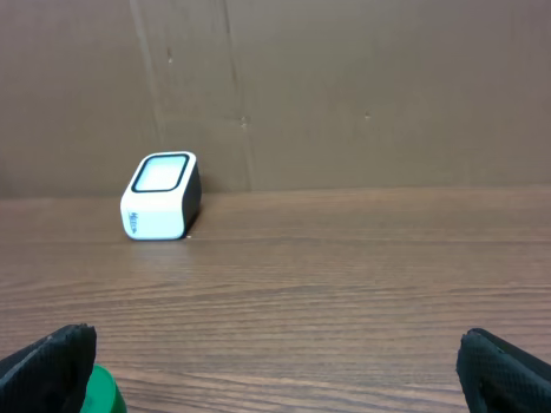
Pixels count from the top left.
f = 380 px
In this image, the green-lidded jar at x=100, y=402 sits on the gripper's left.
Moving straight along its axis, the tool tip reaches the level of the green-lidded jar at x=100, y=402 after 6.8 cm.
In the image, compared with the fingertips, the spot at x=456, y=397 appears lower.
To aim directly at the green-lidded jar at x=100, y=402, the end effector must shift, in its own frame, down.
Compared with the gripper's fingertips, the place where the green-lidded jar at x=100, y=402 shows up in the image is lower.
